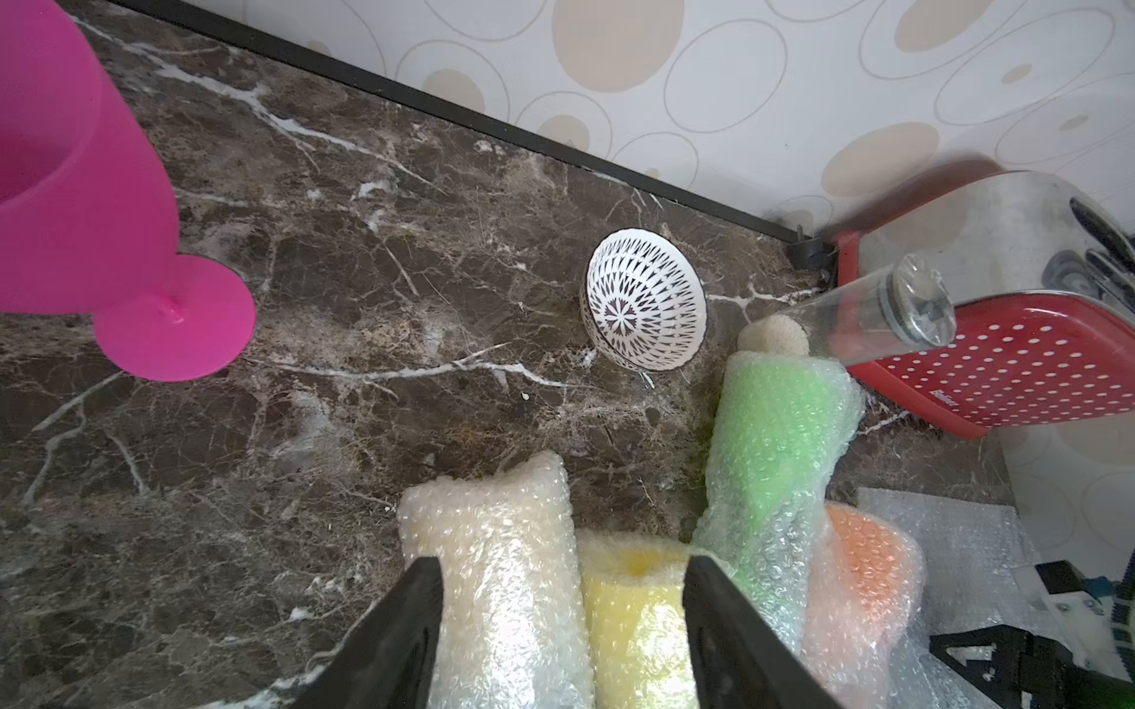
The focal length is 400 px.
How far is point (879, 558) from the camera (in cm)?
31.1
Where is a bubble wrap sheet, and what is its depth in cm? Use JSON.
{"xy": [632, 567], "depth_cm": 24.2}
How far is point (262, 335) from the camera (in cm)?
25.5
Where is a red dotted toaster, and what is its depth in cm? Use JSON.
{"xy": [1030, 254], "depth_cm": 34.5}
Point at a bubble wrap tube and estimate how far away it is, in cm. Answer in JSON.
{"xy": [790, 407], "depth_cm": 31.4}
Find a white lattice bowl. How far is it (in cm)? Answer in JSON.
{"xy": [640, 291], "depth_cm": 36.2}
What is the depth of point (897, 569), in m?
0.31
